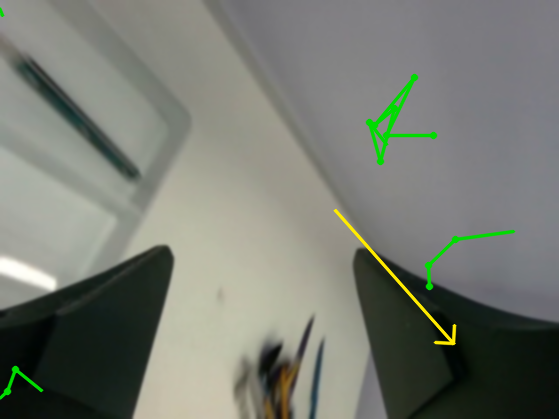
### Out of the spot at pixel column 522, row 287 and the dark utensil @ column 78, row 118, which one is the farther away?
Of the spot at pixel column 522, row 287 and the dark utensil @ column 78, row 118, the one sitting further away is the spot at pixel column 522, row 287.

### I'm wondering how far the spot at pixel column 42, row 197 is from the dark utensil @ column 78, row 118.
The segment joining the dark utensil @ column 78, row 118 and the spot at pixel column 42, row 197 has a length of 6.5 cm.

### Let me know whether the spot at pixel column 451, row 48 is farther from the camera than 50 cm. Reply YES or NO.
NO

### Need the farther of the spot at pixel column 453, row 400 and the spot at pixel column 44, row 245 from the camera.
Comparing the spot at pixel column 453, row 400 with the spot at pixel column 44, row 245, the object at greater depth is the spot at pixel column 44, row 245.

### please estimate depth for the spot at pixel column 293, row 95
The camera sees the spot at pixel column 293, row 95 at a depth of 48.8 cm.

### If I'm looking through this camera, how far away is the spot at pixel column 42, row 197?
The spot at pixel column 42, row 197 has a depth from the camera of 24.4 cm.

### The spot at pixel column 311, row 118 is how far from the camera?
The spot at pixel column 311, row 118 is at a depth of 52.5 cm.

